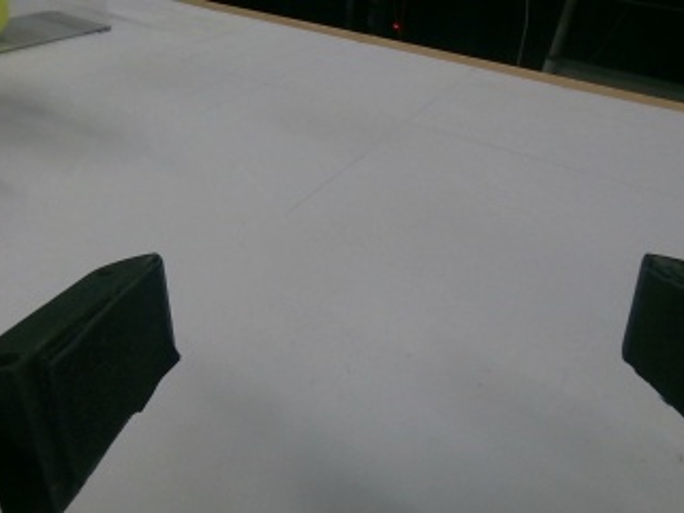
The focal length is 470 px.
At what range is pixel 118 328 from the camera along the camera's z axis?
7.2cm

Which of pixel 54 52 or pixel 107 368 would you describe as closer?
pixel 107 368

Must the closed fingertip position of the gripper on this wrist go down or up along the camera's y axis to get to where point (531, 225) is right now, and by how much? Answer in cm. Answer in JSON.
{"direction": "up", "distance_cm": 2.2}

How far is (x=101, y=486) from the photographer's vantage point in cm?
12.7

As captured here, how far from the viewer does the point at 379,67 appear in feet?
1.33

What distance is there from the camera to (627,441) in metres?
0.14

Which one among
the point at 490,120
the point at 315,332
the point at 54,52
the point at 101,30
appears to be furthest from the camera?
the point at 101,30

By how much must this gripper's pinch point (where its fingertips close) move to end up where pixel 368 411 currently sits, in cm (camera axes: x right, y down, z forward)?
(-0.4, 4.3, 3.5)

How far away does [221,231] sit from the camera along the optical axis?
0.705 feet

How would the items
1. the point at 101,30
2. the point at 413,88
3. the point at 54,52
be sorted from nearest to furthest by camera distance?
the point at 413,88, the point at 54,52, the point at 101,30

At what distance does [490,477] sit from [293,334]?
7.9 cm

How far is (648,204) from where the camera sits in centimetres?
25.2

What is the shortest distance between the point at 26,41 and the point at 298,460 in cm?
44.4

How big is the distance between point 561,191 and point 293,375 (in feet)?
0.62

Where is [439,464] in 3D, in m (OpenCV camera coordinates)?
(0.028, 0.061, 0.134)

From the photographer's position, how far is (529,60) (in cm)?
149.0

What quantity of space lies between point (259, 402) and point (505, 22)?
1.67 m

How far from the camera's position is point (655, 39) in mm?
1302

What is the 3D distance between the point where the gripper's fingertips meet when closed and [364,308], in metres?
0.07

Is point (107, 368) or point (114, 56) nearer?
point (107, 368)

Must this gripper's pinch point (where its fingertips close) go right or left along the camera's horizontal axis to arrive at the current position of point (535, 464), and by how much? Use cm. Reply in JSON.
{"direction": "right", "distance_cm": 4.4}

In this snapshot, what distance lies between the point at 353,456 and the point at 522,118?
0.933 feet

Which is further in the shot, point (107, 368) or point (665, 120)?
point (665, 120)

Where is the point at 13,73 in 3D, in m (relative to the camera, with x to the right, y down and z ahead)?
(-0.246, -0.137, 0.355)

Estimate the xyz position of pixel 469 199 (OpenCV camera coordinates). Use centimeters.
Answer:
(6.8, -3.0, 24.5)

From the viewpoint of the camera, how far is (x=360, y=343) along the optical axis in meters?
0.17

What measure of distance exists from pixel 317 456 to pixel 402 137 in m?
0.22
